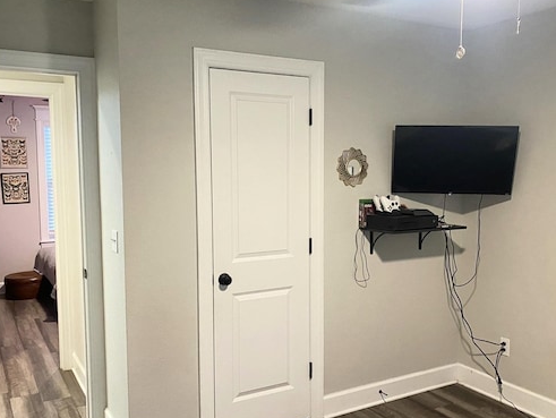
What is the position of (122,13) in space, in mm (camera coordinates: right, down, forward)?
(-731, -924, 2778)

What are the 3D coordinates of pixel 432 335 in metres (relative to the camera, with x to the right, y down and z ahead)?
(1.07, 0.88, 3.92)

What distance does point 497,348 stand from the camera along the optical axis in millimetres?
3771

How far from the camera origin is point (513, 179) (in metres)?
3.59

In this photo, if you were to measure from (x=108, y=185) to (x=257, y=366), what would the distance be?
1304 mm

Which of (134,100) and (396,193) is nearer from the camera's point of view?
(134,100)

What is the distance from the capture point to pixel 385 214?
344cm

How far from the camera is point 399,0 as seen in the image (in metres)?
3.19

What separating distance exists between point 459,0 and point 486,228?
147cm

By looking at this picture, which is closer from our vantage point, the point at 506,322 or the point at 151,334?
the point at 151,334

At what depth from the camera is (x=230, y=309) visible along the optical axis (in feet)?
10.4

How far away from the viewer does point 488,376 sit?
151 inches

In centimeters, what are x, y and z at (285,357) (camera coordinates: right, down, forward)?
(5, 87, 336)

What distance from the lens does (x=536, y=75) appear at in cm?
344

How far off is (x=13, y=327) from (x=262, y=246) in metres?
3.52

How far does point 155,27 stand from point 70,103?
1.49m

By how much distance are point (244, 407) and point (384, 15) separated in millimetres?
2453

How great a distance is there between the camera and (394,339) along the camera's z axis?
12.3 ft

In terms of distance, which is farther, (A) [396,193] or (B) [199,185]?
(A) [396,193]

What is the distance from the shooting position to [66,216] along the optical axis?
4277 millimetres

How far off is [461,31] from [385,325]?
1904mm
